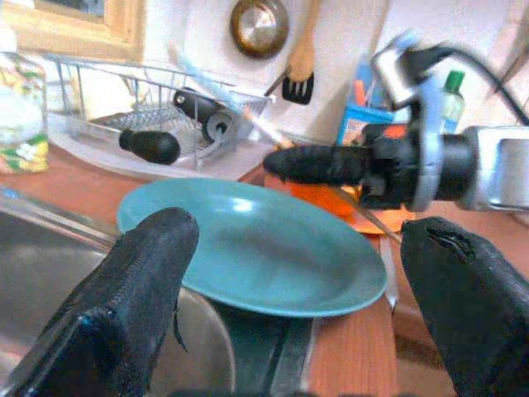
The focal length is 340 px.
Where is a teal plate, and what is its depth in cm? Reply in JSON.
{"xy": [274, 254], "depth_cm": 31.5}
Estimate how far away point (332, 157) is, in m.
0.233
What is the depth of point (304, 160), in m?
0.239
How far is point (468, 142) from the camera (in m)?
0.223
